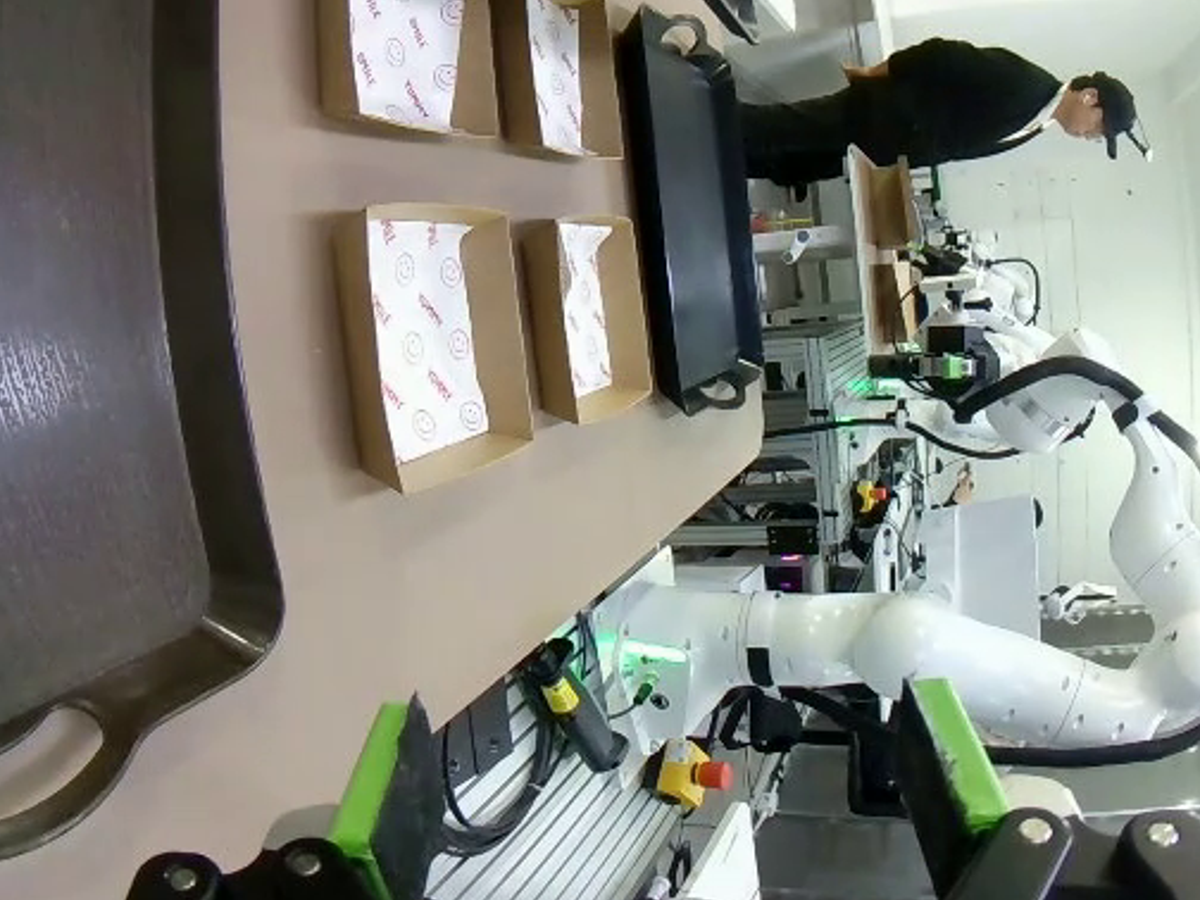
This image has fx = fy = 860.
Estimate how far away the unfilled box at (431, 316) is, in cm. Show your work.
True span ≈ 15.4 cm
Edge pixels: (418, 205), (451, 480)
Span in pixels = √((451 - 418)² + (480 - 205)²) = 277 px
Distance = focal length × true span / span in pixels = 860 × 15.4 / 277 = 47.8 cm
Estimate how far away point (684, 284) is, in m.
0.872
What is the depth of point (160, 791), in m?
0.281
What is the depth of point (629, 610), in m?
1.024
